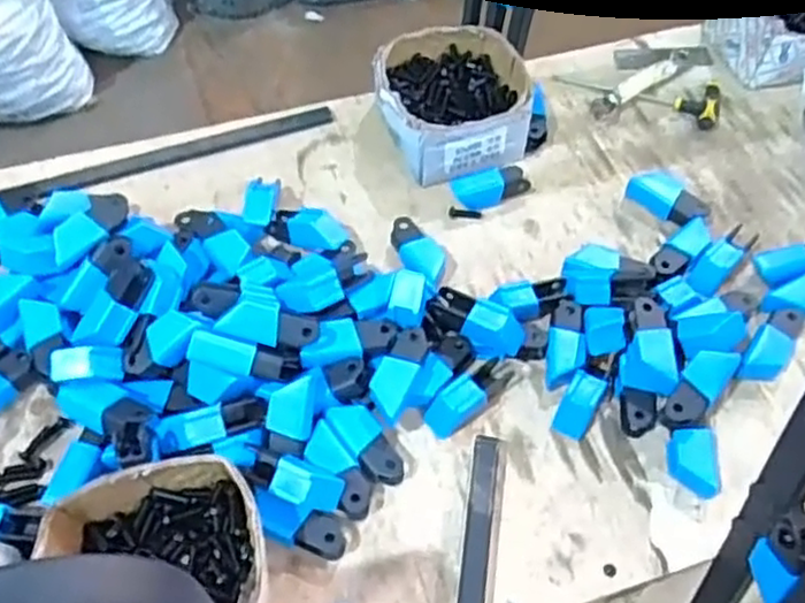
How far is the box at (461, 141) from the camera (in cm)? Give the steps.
Opposite edges: (445, 26), (445, 182)
Physical size ≈ 18.2 cm
Size in pixels = 182 − 26 = 156 px
Focal length ≈ 770 px
Distance = focal length × physical size ÷ size in pixels = 770 × 18.2 ÷ 156 = 89.8 cm
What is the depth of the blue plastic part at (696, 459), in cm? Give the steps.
Opposite edges: (703, 427), (703, 499)
Physical size ≈ 6.1 cm
Size in pixels = 499 − 427 = 72 px
Distance = focal length × physical size ÷ size in pixels = 770 × 6.1 ÷ 72 = 65.2 cm
